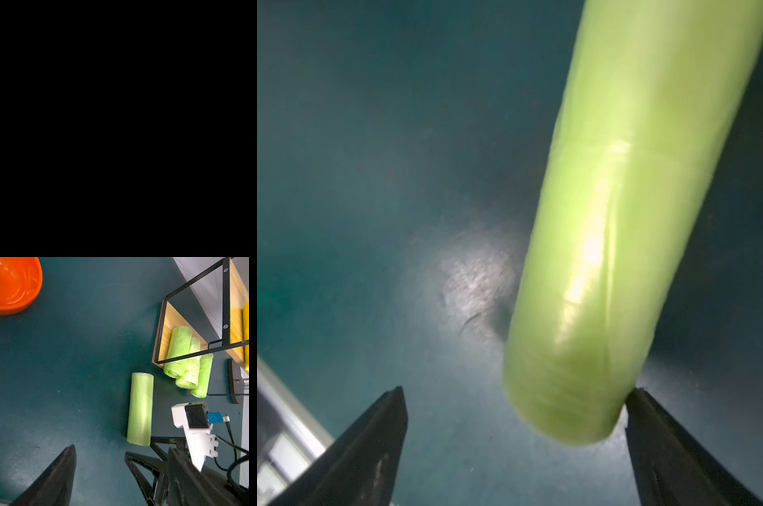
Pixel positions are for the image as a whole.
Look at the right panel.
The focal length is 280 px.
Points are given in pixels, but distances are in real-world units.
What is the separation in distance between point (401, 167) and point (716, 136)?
0.131 metres

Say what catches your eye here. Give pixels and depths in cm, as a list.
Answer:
- loose light green roll (622, 219): 7.6 cm

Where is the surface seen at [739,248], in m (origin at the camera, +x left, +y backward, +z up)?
(-0.089, -0.111, 0.002)

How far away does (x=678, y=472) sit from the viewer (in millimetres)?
68

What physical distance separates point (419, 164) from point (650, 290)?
11.7 cm

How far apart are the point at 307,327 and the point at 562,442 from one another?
0.538ft

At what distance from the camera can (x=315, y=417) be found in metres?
0.178

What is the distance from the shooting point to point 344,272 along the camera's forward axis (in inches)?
6.33

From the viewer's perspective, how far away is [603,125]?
0.248ft

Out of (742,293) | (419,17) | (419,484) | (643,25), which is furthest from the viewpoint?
(419,484)

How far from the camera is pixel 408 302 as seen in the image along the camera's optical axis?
0.152m

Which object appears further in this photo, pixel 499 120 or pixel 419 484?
pixel 419 484

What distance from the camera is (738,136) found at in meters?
0.108

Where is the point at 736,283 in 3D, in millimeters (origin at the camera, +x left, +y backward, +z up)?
(-89, -113, -11)

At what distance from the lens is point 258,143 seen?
0.167m

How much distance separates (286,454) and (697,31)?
27.9cm

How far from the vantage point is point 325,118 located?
6.03 inches

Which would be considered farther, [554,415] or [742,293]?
[742,293]
